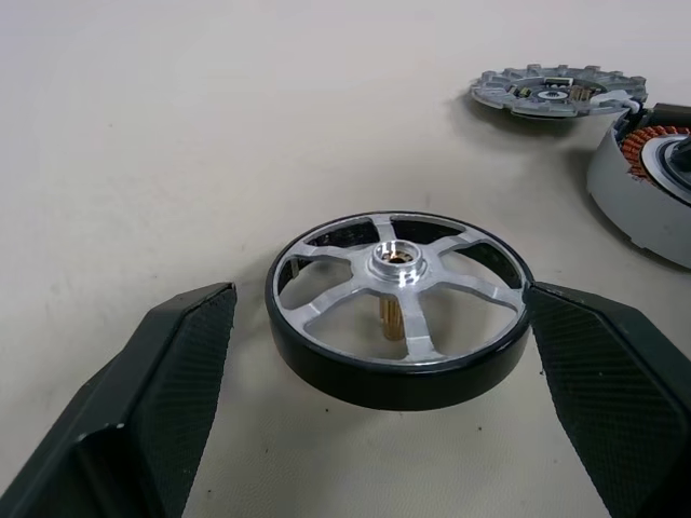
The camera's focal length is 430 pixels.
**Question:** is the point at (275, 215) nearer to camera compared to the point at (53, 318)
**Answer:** No

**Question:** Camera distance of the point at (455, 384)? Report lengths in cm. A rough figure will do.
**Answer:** 10

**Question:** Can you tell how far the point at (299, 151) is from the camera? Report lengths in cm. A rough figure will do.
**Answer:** 20

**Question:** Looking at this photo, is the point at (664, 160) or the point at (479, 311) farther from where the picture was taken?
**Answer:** point at (664, 160)

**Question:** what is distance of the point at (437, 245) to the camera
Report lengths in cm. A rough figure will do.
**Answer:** 14

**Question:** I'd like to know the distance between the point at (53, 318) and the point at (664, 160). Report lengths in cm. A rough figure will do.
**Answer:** 24

